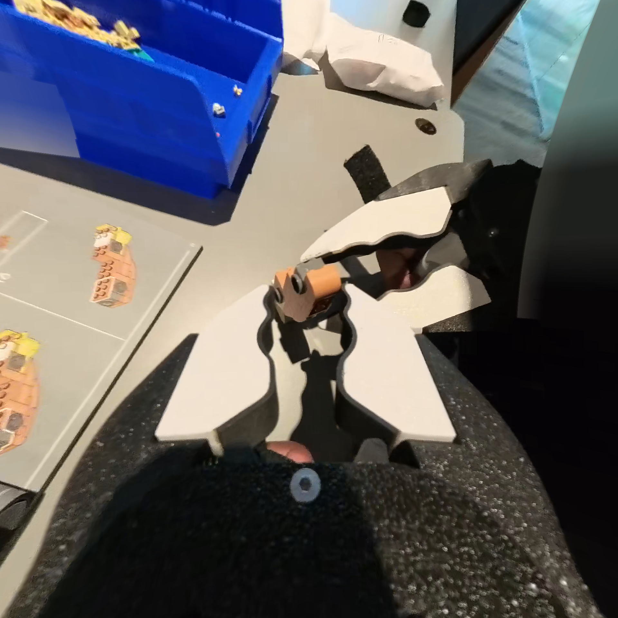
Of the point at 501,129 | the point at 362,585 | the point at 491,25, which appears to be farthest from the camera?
the point at 501,129

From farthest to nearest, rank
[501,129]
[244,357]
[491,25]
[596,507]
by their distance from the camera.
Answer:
[501,129]
[491,25]
[596,507]
[244,357]

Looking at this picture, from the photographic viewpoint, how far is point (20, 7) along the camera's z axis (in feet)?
0.854

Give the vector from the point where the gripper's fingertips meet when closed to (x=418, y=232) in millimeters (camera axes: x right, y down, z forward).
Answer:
(62, -32, 2)

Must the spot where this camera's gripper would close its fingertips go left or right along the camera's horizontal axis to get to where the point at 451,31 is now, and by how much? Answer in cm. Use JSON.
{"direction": "right", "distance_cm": 34.5}

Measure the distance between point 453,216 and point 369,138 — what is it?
247 millimetres

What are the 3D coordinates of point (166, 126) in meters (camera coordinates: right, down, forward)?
(-0.096, -0.123, 0.175)

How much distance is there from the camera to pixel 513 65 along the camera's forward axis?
2571mm

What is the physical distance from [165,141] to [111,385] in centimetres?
17.3

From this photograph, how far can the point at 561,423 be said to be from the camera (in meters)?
0.163

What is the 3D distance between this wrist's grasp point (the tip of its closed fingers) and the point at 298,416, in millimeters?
100

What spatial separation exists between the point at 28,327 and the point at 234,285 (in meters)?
0.131

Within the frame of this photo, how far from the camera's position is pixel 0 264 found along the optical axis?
17.6 cm

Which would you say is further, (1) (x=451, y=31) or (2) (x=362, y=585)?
(1) (x=451, y=31)

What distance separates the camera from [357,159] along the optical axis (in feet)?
0.656

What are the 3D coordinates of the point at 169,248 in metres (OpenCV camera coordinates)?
(-0.113, -0.049, 0.210)

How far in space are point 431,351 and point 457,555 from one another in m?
0.054

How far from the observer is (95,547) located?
0.137 ft

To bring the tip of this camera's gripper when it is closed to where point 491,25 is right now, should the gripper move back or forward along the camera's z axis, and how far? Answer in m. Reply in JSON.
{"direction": "forward", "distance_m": 0.394}

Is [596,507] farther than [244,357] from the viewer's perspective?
Yes

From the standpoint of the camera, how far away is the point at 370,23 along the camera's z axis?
1.673 ft

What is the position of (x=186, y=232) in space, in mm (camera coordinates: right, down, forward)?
(-105, -66, 223)

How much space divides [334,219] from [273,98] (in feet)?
0.614

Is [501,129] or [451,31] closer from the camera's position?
[451,31]

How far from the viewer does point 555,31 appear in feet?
9.791

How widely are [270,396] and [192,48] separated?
0.405 metres

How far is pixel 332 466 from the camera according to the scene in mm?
52
